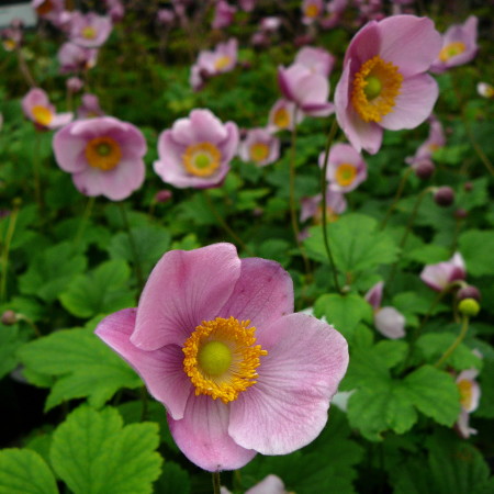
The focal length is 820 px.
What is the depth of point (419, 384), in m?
0.281
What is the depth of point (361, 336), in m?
0.293
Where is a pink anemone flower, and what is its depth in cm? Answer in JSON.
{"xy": [229, 356], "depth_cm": 21.1}
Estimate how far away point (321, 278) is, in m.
0.326
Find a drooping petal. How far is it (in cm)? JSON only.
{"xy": [290, 386], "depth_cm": 20.5}
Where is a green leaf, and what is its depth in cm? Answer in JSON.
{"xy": [78, 367], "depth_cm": 27.7}
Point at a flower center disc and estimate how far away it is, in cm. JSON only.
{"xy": [222, 358], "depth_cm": 20.9}
